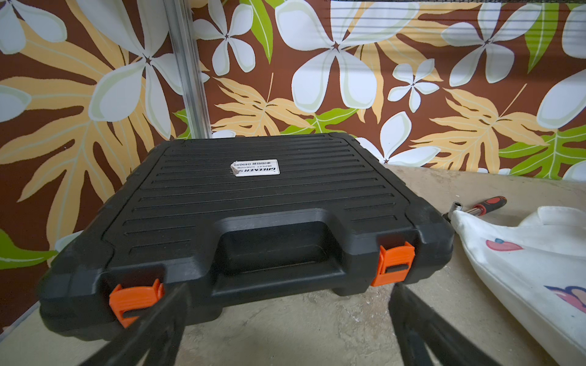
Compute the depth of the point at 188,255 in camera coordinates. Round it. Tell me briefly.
Close to 16 cm.
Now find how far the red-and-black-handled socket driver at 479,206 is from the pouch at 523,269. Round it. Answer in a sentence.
The distance is about 14 cm.
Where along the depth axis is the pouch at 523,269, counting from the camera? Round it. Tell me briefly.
About 21 cm.
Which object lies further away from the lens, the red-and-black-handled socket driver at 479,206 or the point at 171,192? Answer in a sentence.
The red-and-black-handled socket driver at 479,206 sits farther back.
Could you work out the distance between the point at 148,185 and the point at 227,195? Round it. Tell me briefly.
Looks like 10 cm.
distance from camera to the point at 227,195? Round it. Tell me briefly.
Maybe 23 cm.
